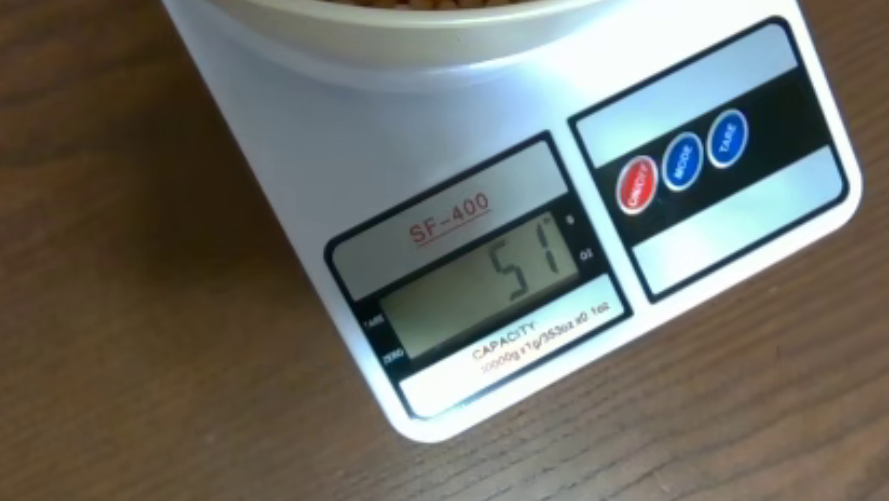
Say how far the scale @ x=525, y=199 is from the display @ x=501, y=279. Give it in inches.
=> About 0.9 inches apart.
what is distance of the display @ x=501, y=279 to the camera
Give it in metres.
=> The display @ x=501, y=279 sits about 0.189 metres away.
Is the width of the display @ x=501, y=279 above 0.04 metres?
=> No
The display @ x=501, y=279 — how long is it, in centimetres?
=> It comes to about 5.1 centimetres.
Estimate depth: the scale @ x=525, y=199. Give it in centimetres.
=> Roughly 18.6 centimetres.
